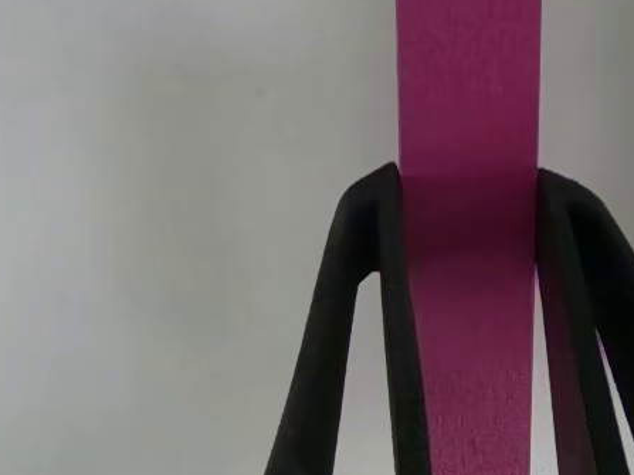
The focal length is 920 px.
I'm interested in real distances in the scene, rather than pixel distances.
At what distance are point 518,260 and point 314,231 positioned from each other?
0.231ft

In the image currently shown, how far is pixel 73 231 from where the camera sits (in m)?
0.194

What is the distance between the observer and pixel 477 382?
130 millimetres

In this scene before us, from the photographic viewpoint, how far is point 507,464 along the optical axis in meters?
0.133

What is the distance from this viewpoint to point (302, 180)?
0.188 m

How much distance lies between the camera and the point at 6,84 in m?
0.190

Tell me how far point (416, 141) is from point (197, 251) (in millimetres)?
81

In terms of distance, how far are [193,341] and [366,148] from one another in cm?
5.5

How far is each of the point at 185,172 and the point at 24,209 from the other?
34mm

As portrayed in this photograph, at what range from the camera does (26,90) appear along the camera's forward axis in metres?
0.190

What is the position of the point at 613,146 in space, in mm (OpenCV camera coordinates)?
(61, -18, 182)

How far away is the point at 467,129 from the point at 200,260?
0.086 meters

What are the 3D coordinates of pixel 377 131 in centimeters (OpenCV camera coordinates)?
(1.3, -2.1, 18.5)

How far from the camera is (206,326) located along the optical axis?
195mm

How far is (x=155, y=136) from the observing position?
0.621 feet

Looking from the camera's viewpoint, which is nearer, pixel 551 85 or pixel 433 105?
pixel 433 105

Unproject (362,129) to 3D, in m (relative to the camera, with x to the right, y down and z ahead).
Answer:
(0.010, -0.022, 0.185)

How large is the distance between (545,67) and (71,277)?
4.19 inches

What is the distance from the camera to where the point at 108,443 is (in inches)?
7.92
